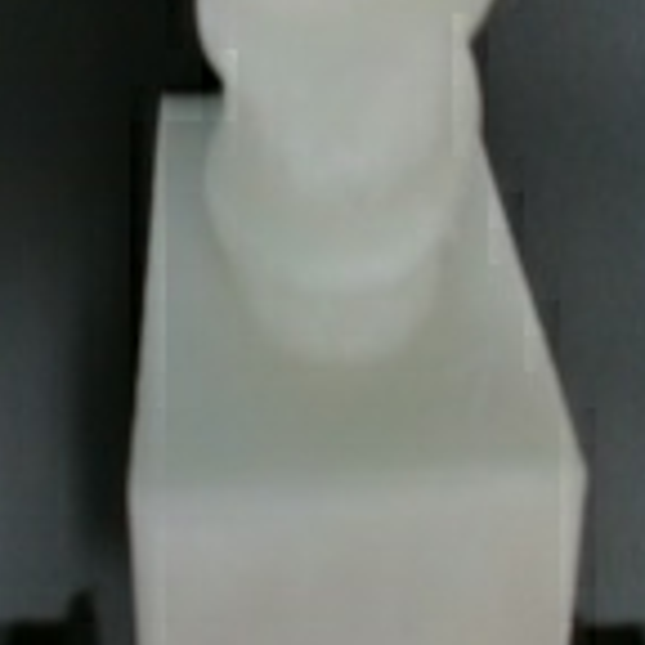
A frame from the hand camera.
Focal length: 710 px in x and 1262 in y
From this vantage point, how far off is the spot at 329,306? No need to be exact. Roughly 64 millimetres.
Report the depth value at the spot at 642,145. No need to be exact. Roughly 89 millimetres.
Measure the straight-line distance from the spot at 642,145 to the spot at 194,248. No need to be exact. Roughly 56 millimetres.
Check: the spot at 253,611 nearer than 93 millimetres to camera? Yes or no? Yes.
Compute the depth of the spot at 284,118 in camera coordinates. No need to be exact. Roughly 63 millimetres.
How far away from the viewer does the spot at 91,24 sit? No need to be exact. Roughly 78 millimetres.
